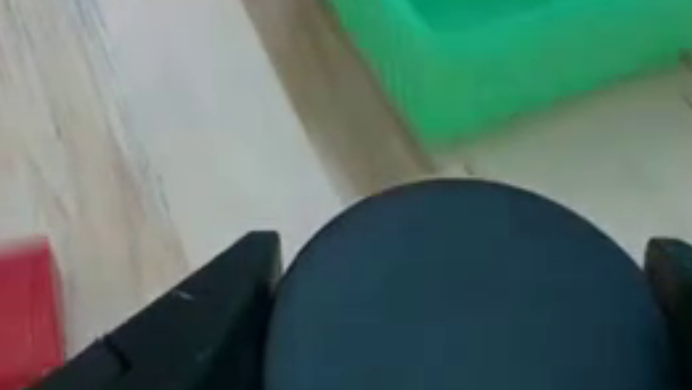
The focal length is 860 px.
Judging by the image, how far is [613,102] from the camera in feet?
0.875

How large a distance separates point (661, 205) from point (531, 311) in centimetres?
17.3

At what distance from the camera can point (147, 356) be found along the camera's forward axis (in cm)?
7.5

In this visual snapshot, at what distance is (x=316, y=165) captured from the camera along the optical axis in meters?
0.248

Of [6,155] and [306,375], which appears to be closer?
[306,375]

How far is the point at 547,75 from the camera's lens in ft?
0.780

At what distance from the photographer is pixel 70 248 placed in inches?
9.04

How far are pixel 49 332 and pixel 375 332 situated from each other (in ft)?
0.438

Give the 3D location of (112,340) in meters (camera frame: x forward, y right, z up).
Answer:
(0.078, -0.020, -0.013)

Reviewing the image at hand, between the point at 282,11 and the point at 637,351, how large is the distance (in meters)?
0.214

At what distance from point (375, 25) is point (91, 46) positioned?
9.2cm

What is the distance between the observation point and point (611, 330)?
0.089 meters

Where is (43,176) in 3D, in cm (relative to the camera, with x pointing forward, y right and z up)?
(24.1, -8.3, 0.6)

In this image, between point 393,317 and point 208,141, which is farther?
point 208,141

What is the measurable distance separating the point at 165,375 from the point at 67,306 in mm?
158

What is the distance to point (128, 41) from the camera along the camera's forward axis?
0.271 m

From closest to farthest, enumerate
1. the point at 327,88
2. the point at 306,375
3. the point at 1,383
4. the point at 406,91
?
the point at 306,375
the point at 1,383
the point at 406,91
the point at 327,88

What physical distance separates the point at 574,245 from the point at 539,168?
0.163 metres

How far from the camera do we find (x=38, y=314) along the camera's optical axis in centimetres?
20.2

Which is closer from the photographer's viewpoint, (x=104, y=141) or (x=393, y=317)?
(x=393, y=317)

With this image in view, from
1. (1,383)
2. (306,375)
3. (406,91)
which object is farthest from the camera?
(406,91)

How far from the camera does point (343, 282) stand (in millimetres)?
90

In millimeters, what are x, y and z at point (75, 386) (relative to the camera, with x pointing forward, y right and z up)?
(70, -21, -15)
